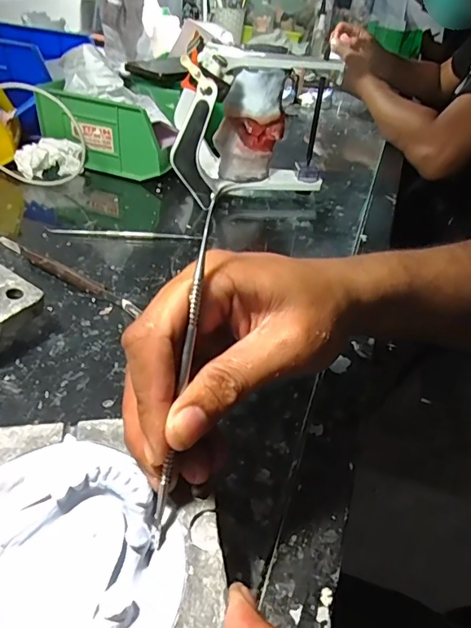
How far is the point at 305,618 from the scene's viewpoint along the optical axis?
0.668ft

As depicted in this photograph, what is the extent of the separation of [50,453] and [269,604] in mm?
120

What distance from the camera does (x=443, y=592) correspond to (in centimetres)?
106.5

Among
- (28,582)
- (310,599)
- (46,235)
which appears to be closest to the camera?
(28,582)

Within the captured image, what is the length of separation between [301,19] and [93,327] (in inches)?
68.90

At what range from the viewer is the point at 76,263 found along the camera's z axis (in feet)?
1.354

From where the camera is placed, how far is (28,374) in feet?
0.995

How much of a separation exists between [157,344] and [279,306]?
57 millimetres

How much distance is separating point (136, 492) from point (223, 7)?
1611 mm

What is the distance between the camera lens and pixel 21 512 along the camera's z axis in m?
0.191

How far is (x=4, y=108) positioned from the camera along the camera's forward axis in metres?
0.581

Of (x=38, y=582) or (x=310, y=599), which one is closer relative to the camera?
(x=38, y=582)

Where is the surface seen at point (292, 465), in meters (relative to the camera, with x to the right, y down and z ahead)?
(0.033, 0.088, 0.266)

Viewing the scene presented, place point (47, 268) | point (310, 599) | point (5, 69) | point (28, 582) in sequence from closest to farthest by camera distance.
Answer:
point (28, 582) → point (310, 599) → point (47, 268) → point (5, 69)

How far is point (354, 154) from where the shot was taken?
0.883 meters

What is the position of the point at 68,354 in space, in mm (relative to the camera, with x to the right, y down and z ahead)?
(-116, 28, 321)

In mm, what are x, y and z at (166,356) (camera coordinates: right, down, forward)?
(-27, 17, 178)

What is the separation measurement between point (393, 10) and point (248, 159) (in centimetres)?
158.3

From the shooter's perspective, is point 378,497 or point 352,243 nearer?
point 352,243

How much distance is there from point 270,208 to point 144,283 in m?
0.233

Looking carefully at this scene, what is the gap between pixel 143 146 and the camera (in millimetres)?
543

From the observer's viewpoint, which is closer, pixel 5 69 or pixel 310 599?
pixel 310 599

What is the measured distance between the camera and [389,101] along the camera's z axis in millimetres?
806
